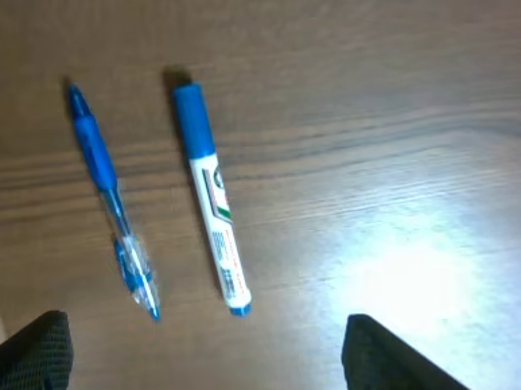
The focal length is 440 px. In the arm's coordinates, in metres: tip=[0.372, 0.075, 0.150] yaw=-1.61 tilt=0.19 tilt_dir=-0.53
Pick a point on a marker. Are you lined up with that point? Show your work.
Marker: at (193, 119)
Going straight down, the gripper lands at: (186, 167)
Offset right in the image ≈ 0.004 m
Offset up in the image ≈ 0.026 m
Image right, in the arm's axes = (cos(yaw), sin(yaw)) = (cos(-1.61), sin(-1.61)) = (-0.039, -0.999)
Image up, in the arm's axes = (-sin(yaw), cos(yaw)) = (0.999, -0.039)
Move = offset right · image right + offset up · image up = 0.004 · (-0.039, -0.999) + 0.026 · (0.999, -0.039) = (0.026, -0.005) m
Goal = tip + move = (0.372, 0.075) + (0.026, -0.005) = (0.398, 0.070) m
Length of the move = √(0.026² + (-0.005)²) = 0.026 m
Lined up (within 0.02 m)? 0.026 ≥ 0.02, so no
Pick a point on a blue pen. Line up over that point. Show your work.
Blue pen: at (136, 272)
Going straight down, the gripper lands at: (186, 167)
Offset right in the image ≈ -0.030 m
Offset up in the image ≈ -0.063 m
Image right, in the arm's axes = (cos(yaw), sin(yaw)) = (cos(-1.61), sin(-1.61)) = (-0.039, -0.999)
Image up, in the arm's axes = (-sin(yaw), cos(yaw)) = (0.999, -0.039)
Move = offset right · image right + offset up · image up = -0.030 · (-0.039, -0.999) + (-0.063) · (0.999, -0.039) = (-0.062, 0.032) m
Goal = tip + move = (0.372, 0.075) + (-0.062, 0.032) = (0.310, 0.107) m
Length of the move = √((-0.062)² + 0.032²) = 0.070 m
Lined up before moving (within 0.02 m)? 0.070 ≥ 0.02, so no
